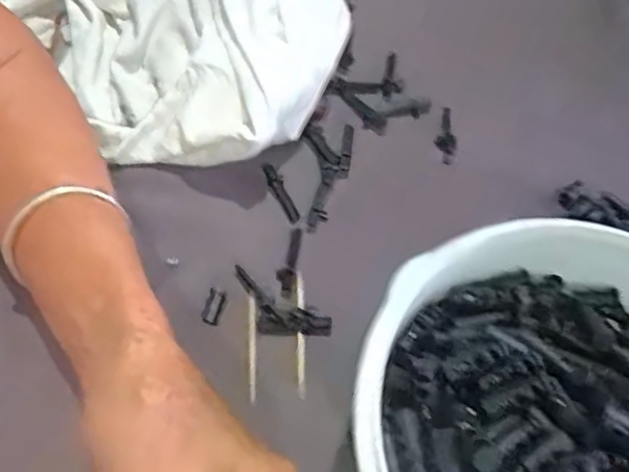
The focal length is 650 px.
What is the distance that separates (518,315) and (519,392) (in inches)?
1.74

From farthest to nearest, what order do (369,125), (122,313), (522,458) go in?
(369,125) → (122,313) → (522,458)

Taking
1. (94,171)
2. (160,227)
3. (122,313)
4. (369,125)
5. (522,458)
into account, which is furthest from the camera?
(369,125)

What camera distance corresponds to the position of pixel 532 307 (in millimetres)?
279

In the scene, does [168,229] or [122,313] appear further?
[168,229]

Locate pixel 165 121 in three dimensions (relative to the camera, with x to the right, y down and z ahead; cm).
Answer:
(-8.0, -6.2, 34.3)

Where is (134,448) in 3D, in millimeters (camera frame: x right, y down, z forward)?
(-63, 73, 228)

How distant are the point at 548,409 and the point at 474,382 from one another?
0.026 m

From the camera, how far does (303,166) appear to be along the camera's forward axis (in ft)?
1.188

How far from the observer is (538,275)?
11.61 inches

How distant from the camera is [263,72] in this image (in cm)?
32.9

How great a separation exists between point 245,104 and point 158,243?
84mm

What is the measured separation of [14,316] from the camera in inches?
12.09

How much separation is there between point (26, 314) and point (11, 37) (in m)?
0.135

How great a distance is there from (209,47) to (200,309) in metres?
0.140

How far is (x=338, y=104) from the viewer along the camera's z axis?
0.387m

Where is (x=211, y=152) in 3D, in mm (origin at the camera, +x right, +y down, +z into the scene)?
(-56, -45, 344)

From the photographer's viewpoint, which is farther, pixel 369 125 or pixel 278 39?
pixel 369 125

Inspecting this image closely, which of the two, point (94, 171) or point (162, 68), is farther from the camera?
point (162, 68)

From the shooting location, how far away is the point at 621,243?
266 millimetres

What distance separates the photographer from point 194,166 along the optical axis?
13.91 inches

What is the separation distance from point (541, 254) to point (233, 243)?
0.484 feet

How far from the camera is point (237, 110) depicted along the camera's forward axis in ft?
1.075
